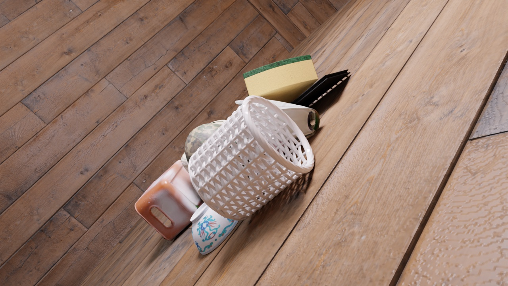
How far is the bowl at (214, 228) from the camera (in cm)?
87.5
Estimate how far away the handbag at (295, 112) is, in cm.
92.9
